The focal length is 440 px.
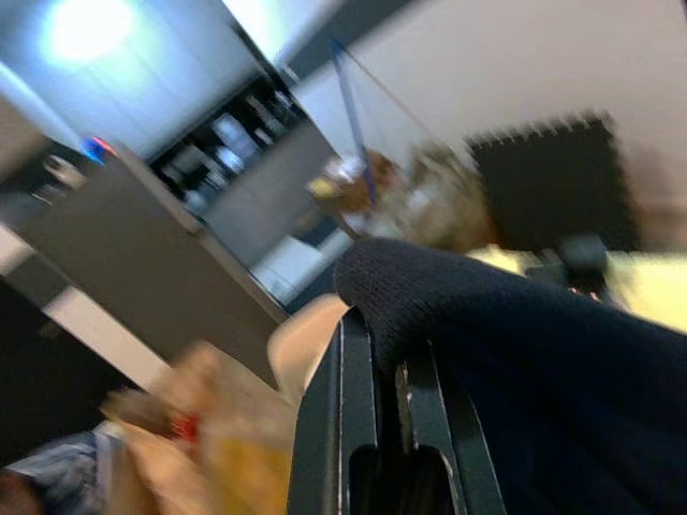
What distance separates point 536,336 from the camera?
0.286 ft

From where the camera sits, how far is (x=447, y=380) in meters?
0.076

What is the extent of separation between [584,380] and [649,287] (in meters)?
0.453

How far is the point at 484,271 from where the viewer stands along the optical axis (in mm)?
92

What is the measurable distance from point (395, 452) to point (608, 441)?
55 millimetres

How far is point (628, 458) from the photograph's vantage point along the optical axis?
0.093 meters

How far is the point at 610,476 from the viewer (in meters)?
0.095

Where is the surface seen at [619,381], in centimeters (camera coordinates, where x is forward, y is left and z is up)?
(9.2, -5.6, -2.7)

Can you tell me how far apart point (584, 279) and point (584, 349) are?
0.413 meters

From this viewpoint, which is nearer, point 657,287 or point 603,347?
point 603,347

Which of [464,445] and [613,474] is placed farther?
[613,474]

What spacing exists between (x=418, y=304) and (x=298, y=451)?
3.2cm

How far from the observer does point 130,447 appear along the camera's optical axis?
0.330m

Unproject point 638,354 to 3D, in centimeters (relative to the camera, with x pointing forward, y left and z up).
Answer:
(9.0, -5.9, -2.0)

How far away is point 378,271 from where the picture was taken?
0.308 feet

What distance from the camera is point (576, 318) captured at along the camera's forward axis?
8.8cm

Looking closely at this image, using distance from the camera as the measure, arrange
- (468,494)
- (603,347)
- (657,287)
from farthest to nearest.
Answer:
1. (657,287)
2. (603,347)
3. (468,494)

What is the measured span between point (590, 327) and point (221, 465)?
333 mm

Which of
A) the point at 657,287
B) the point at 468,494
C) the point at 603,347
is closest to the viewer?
the point at 468,494

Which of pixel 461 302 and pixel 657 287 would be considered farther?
pixel 657 287

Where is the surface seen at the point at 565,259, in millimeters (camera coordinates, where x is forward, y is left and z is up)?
(467, -227, -4)

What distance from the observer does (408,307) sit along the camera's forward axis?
7.9cm

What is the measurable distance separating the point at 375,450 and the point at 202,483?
12.05 inches
